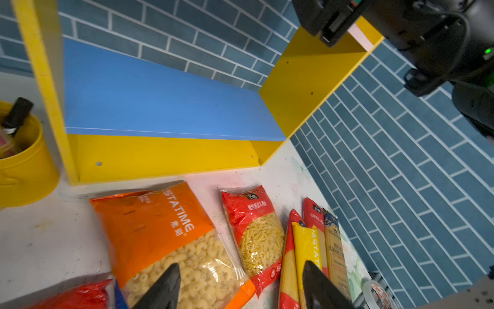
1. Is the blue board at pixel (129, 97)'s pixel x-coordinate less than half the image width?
yes
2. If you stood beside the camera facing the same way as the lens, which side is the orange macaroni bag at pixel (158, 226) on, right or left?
left
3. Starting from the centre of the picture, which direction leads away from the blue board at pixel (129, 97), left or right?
right
